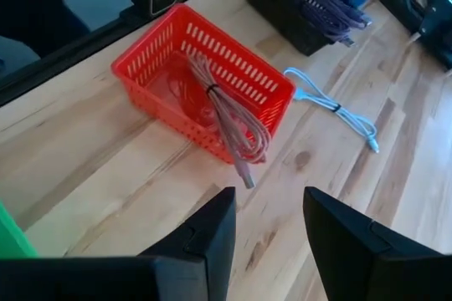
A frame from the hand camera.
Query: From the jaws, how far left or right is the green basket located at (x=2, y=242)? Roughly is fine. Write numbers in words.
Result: left: sixteen centimetres
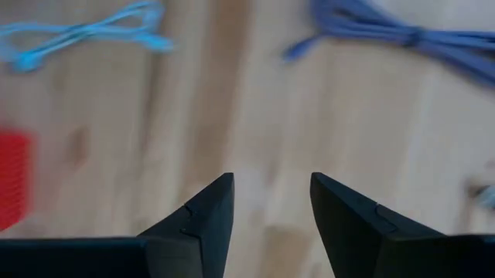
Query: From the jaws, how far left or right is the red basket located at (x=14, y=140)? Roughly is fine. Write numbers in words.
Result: left: twenty-four centimetres
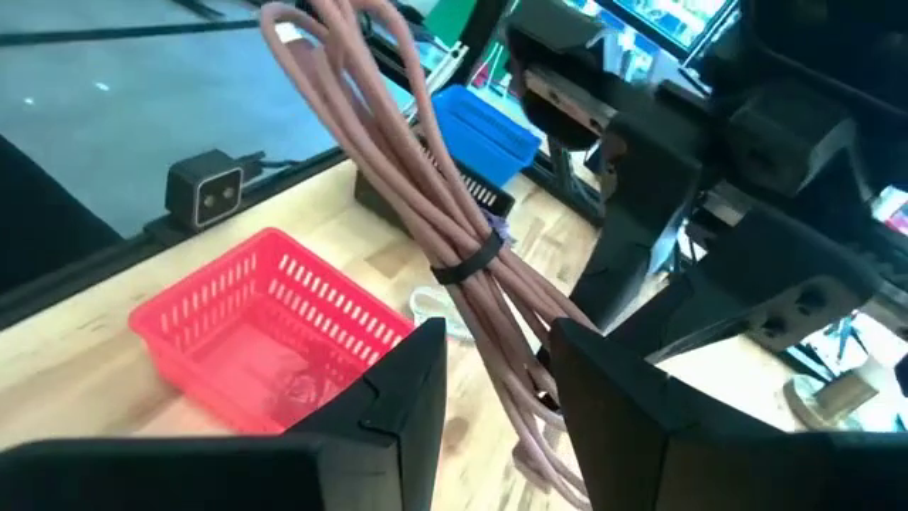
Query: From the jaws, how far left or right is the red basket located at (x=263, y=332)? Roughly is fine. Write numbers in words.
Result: left: fifteen centimetres
